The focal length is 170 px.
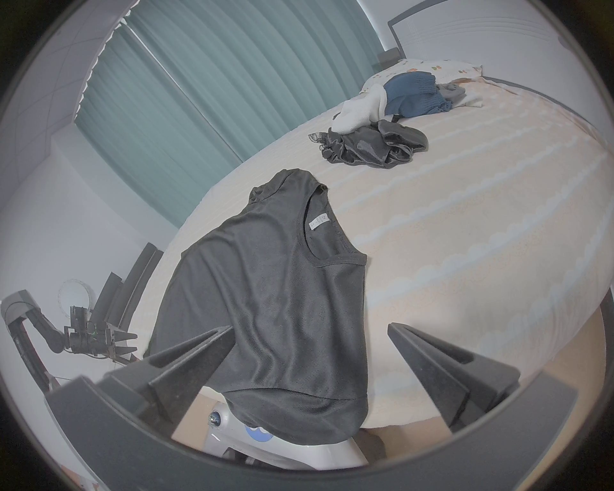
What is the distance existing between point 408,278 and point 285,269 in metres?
0.154

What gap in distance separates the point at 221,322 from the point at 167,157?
7.186 feet

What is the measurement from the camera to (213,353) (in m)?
0.067

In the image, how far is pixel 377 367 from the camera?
0.110 metres

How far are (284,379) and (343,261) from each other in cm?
13.7

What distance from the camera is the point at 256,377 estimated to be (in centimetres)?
14.2

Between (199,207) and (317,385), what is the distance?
1.364 metres

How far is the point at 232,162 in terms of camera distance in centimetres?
155.9

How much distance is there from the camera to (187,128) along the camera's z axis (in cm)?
123.3

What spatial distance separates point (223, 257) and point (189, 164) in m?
1.888

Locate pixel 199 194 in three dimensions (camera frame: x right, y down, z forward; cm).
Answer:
(-136.8, -64.8, 185.7)

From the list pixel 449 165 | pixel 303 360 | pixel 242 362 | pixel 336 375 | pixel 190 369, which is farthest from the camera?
pixel 449 165

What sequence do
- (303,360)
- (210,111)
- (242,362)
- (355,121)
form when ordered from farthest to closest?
(210,111) > (355,121) > (242,362) > (303,360)

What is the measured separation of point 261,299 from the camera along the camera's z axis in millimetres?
218

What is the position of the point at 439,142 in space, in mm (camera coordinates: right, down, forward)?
(249, -192, 229)

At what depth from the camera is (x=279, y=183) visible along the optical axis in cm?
41.3

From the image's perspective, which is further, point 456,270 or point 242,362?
point 242,362

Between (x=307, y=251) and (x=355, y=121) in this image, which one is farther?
(x=355, y=121)

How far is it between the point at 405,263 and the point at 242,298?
0.222m

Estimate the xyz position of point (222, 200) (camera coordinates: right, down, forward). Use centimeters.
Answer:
(-42.1, -22.3, 76.4)

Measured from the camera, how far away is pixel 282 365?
140 mm

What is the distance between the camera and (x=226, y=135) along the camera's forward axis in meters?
1.343

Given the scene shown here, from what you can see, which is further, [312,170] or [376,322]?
[312,170]
